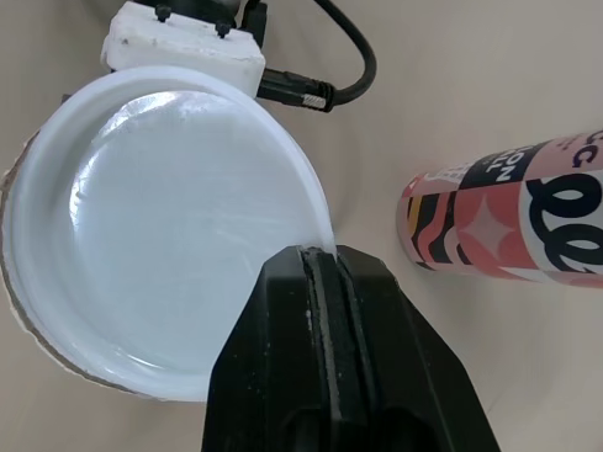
Q: Please compute the straight-line distance between point <411, 262> and point <218, 254>. In centimetres, please.
A: about 20.2 cm
Q: If I'm looking through this camera, how far away is point <26, 320> in centimetres?
A: about 10.9 cm
Q: i need the depth for point <411, 262>
In centimetres, please.
A: about 29.8 cm
